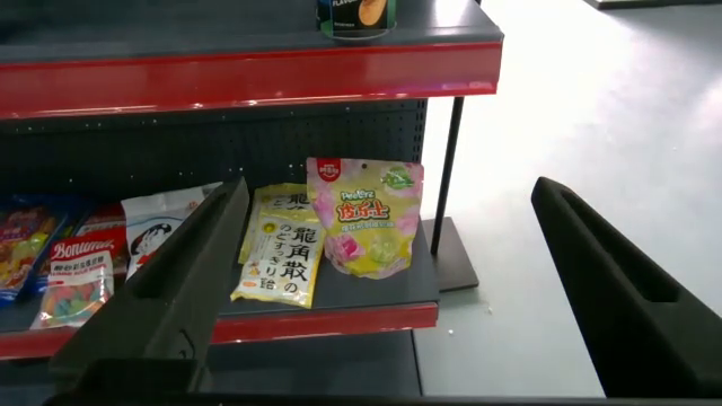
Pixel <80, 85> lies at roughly 27.5 centimeters from the camera.
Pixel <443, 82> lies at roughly 29.3 centimeters from the camera.
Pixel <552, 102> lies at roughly 183.1 centimeters from the camera.
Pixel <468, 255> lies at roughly 128.4 centimeters from the camera.
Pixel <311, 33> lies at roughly 29.3 centimeters from the camera.
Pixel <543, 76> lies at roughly 197.4 centimeters from the camera.
